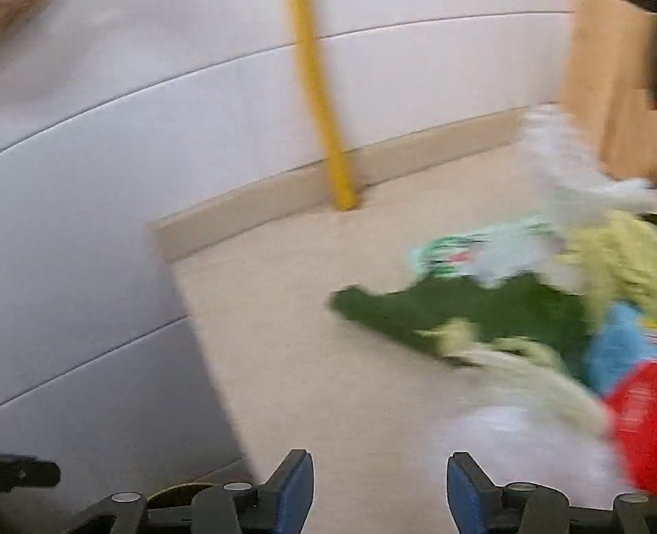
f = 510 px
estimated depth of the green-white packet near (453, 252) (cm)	38.4
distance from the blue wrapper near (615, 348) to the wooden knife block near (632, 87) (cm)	34.6
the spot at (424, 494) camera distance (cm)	23.7
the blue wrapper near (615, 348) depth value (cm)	22.8
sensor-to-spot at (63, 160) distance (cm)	42.8
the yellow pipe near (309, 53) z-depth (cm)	46.8
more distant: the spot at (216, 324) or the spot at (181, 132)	spot at (181, 132)
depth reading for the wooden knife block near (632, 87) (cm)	43.4
